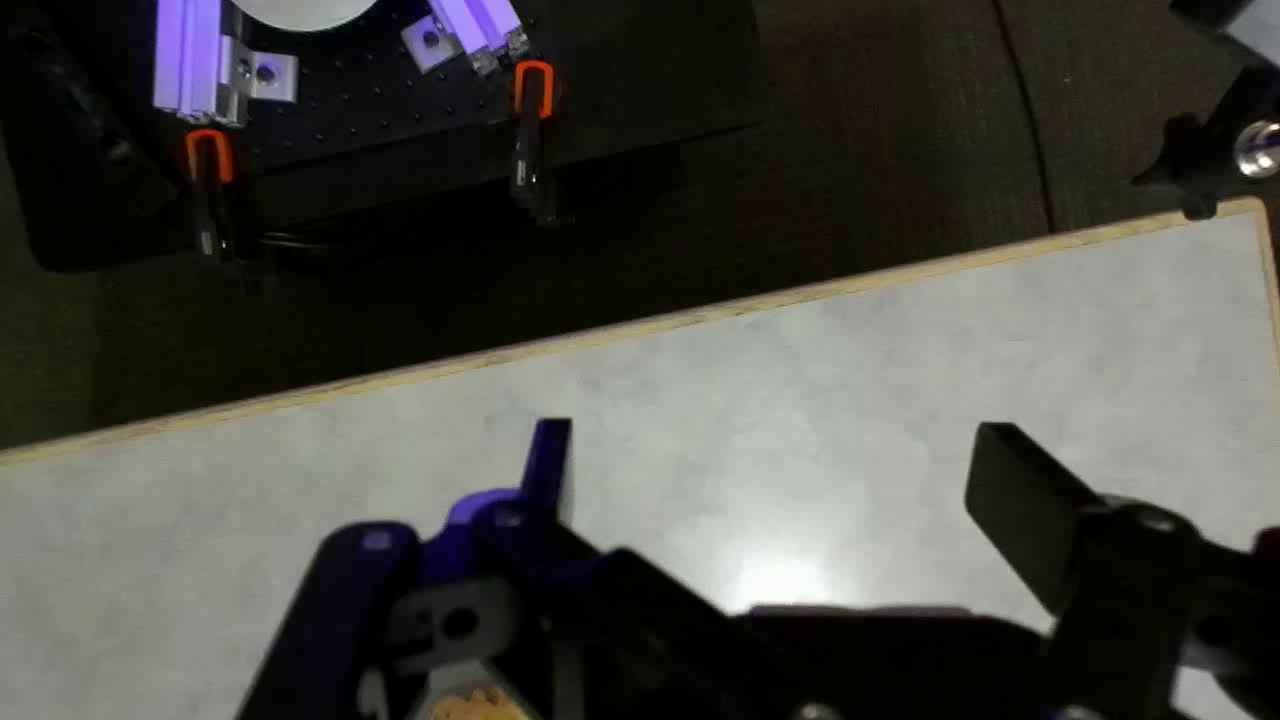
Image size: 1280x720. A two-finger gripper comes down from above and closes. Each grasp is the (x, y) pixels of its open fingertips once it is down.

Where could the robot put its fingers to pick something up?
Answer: [[507, 134], [557, 136]]

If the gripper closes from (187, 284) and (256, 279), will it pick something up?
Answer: No

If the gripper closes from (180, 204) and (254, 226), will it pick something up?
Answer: Yes

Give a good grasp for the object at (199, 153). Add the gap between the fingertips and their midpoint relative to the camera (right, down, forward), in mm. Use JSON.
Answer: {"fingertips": [[190, 198], [240, 196]], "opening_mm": 38, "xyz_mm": [-319, -124, 550]}

